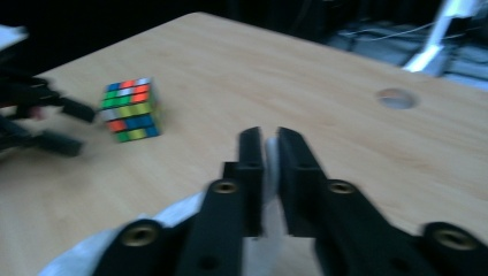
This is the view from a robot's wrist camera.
Q1. How wide is the scrambled puzzle cube at [129, 109], so I know how far to open the claw in centimeters? Return JSON.
A1. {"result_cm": 6.1}

